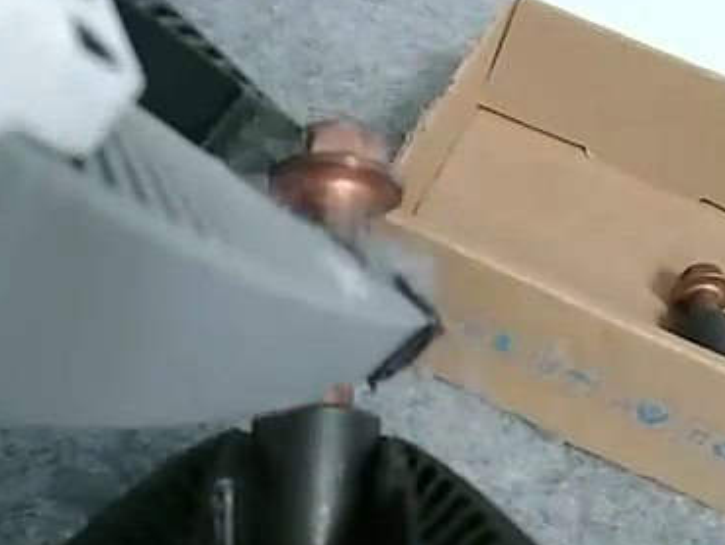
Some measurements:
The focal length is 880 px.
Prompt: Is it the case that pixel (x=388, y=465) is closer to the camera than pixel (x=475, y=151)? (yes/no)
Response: Yes

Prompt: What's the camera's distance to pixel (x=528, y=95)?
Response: 35.6 centimeters

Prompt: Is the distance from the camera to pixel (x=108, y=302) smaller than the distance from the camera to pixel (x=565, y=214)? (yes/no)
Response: Yes

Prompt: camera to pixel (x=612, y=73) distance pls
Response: 34.3 centimeters

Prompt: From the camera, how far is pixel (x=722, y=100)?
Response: 33.2 centimeters

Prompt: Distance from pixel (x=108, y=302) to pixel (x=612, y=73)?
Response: 30.8 centimeters

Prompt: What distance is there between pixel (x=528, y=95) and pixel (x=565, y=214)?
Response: 5.6 centimeters

